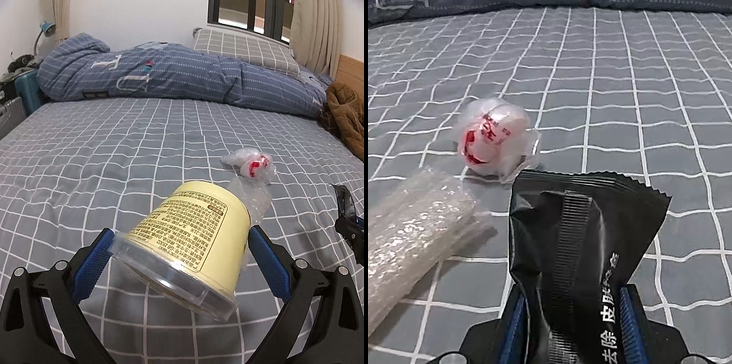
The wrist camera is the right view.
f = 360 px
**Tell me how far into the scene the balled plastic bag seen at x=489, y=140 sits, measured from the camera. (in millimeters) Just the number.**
247

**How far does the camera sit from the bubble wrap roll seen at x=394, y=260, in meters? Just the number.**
0.196

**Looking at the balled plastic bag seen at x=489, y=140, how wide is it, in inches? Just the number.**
2.3

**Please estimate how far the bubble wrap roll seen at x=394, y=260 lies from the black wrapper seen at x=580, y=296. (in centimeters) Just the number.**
14.0

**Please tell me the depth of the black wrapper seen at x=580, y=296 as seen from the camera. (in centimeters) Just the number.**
11.2

